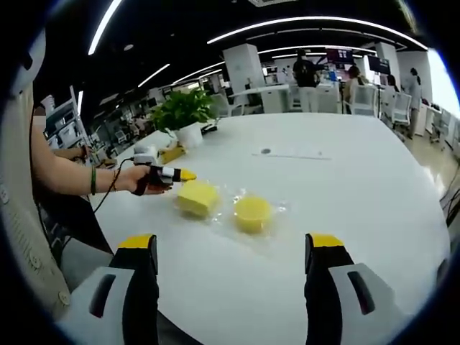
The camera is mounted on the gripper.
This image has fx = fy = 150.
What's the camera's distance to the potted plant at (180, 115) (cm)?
65.5 cm
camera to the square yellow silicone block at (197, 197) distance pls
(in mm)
367 mm
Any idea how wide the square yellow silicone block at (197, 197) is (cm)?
10.1 cm
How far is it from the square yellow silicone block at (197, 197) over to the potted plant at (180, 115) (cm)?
46.2 cm
